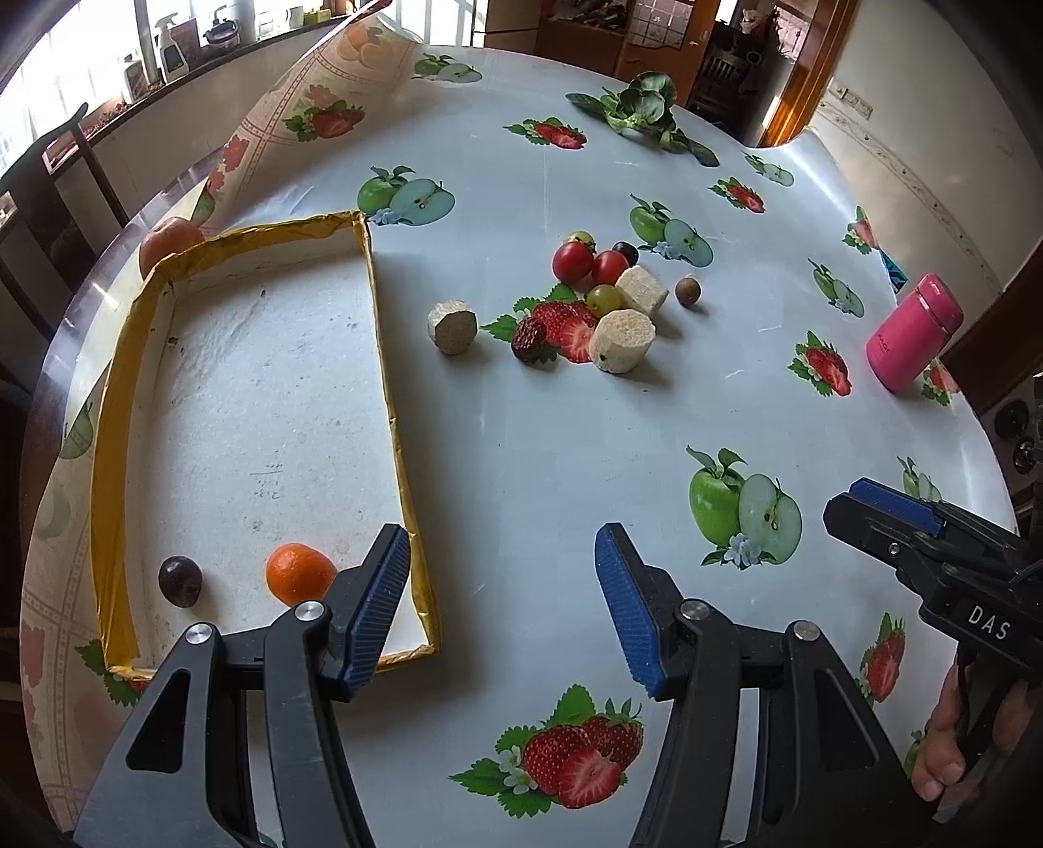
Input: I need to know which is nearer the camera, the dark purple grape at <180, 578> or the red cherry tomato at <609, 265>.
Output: the dark purple grape
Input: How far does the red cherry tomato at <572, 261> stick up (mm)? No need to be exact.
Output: 27 millimetres
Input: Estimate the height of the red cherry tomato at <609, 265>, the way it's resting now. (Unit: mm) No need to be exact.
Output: 24 millimetres
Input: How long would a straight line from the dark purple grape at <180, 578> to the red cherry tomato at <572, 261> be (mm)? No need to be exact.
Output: 322 millimetres
